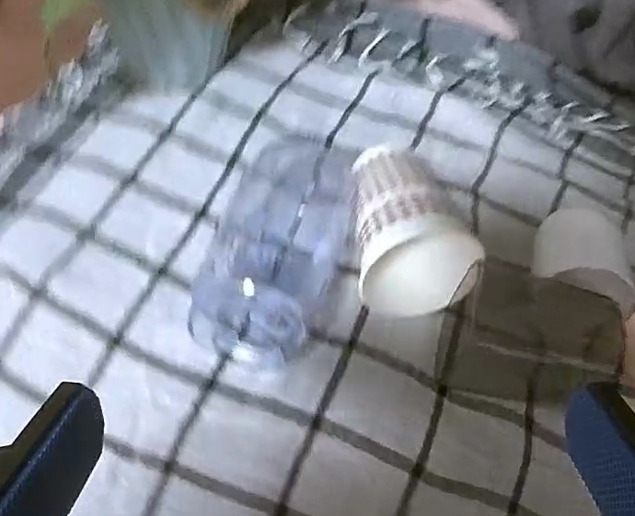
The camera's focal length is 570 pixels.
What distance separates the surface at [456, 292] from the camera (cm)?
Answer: The camera is 32.2 centimeters from the surface at [456, 292].
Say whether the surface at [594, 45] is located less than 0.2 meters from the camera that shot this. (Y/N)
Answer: N
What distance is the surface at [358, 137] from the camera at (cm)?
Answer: 42.9 centimeters or so.
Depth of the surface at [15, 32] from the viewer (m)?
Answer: It's 0.488 meters away.
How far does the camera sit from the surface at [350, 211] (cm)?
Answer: 32.5 centimeters.
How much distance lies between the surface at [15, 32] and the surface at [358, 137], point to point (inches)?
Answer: The distance is about 14.7 inches.
